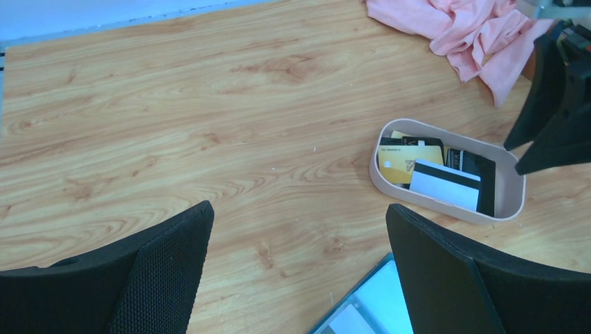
how far away is point column 319, row 60 from the camera in this shot
(in cm) -> 48.3cm
Of the two, point column 11, row 213 and point column 90, row 49, which one is farther back? -> point column 90, row 49
What's the depth to point column 339, row 97? (in cm) -> 46.0cm
Depth reading at point column 375, row 61? (in cm) -> 48.6cm
Does point column 366, row 134 sit beyond the 80cm mark from the camera? -> no
Need depth of point column 369, row 75 from the camera. (in cm) -> 47.6cm
